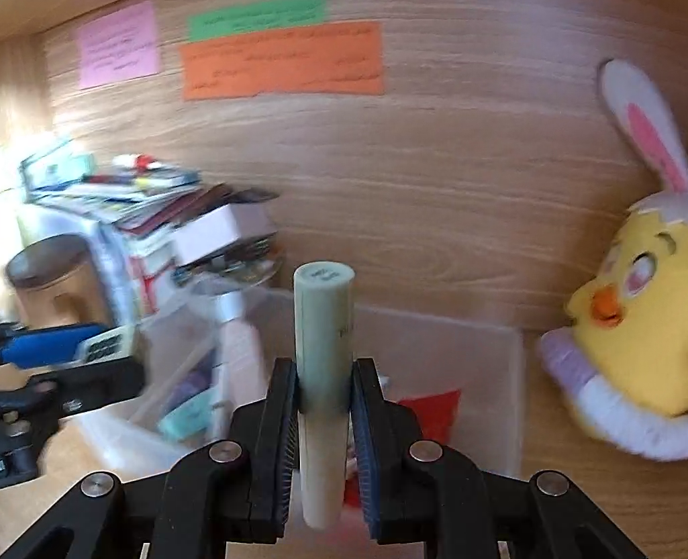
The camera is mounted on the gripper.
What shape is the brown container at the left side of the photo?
It is roughly cylindrical.
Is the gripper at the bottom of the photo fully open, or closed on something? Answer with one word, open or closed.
Closed
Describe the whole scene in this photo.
A black gripper holds up a pale, upright cylindrical object in front of a translucent plastic container with assorted items inside. Behind it is a wood-grain panel with pink, green and orange paper notes, and a cluttered pile of papers and small items sits on the left. A yellow plush toy with a bunny ear and an orange beak is on the right.
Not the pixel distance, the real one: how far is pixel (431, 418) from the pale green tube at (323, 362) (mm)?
182
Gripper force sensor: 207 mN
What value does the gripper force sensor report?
The gripper force sensor reports 207 mN.
